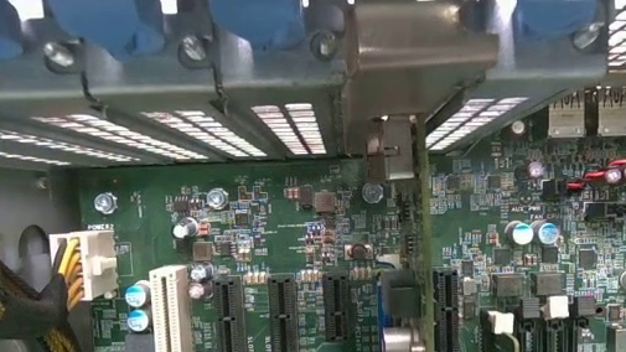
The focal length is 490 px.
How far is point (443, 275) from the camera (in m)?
0.182
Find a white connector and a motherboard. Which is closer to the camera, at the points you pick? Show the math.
White connector: at (96, 243), depth ≈ 16.9 cm
Motherboard: at (596, 308), depth ≈ 19.3 cm
Comparison: 16.9 < 19.3
Closer: white connector
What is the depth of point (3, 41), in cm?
6.8
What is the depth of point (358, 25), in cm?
6.8
